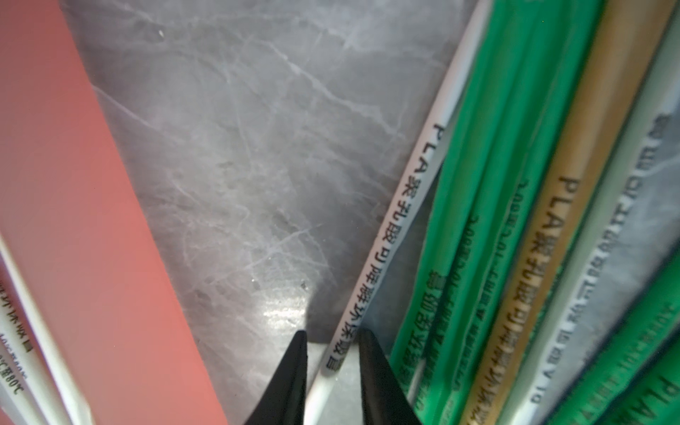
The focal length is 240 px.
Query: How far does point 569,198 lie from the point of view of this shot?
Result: 7 centimetres
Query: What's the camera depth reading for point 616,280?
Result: 8 centimetres
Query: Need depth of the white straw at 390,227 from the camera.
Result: 8 centimetres
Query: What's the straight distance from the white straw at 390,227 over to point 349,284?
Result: 3 centimetres
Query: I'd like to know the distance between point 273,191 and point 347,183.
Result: 3 centimetres
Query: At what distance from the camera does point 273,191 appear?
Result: 9 centimetres
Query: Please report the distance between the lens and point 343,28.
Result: 7 centimetres
